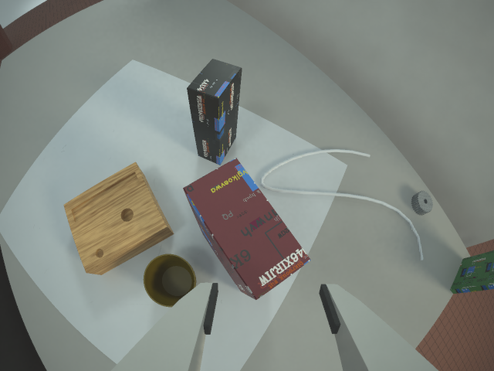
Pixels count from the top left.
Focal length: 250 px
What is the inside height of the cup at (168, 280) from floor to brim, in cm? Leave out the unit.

4.4

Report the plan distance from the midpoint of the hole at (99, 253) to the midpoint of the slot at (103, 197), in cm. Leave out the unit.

6.9

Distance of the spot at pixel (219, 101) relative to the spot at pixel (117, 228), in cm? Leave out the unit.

18.2

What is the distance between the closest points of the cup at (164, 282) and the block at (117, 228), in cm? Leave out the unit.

2.5

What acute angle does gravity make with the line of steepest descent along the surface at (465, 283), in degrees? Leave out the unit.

0

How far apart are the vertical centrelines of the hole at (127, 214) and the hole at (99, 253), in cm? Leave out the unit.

5.7

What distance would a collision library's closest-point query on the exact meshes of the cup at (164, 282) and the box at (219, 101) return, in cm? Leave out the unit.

13.7

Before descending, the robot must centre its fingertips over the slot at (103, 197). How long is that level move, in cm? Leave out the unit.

19.7

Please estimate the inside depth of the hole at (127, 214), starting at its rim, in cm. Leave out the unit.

1.1

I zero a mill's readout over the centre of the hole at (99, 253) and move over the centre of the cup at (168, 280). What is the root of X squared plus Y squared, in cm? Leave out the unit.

9.1

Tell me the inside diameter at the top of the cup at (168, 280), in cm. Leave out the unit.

5.5

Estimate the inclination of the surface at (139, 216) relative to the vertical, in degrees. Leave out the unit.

90

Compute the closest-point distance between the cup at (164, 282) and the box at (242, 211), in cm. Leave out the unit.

3.0

